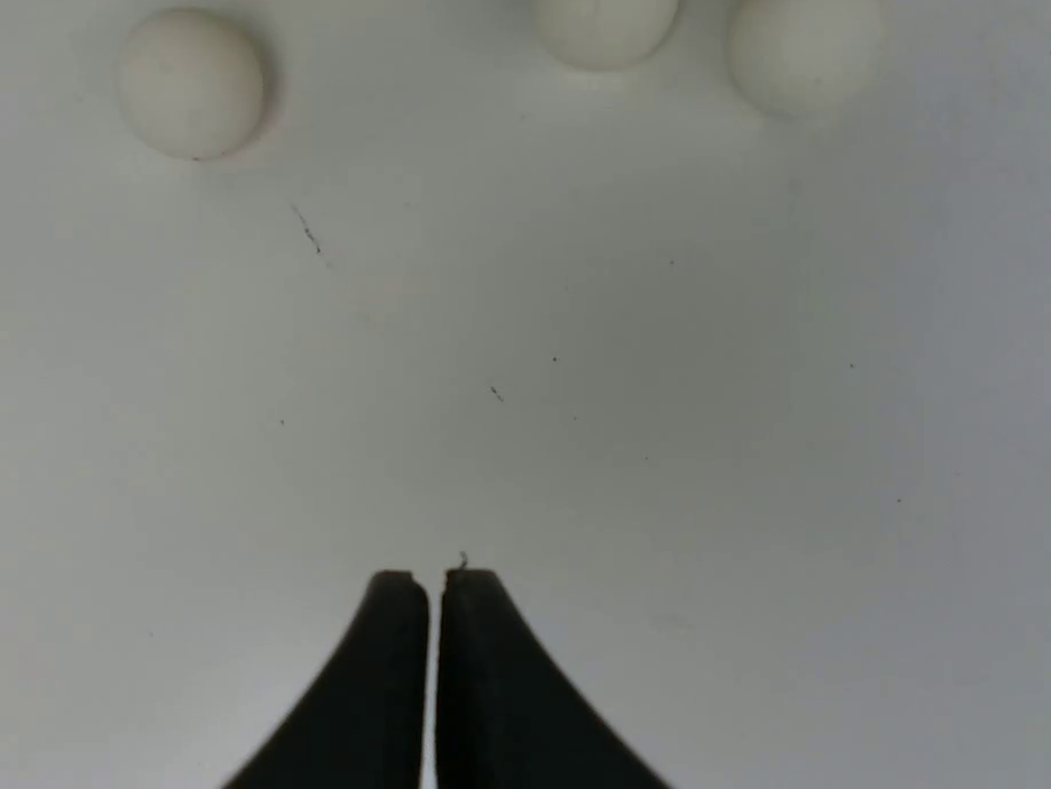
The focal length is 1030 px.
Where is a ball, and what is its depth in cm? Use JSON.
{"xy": [191, 83], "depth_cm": 27.0}
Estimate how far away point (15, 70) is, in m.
0.313
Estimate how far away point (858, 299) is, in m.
0.283
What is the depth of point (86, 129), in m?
0.308
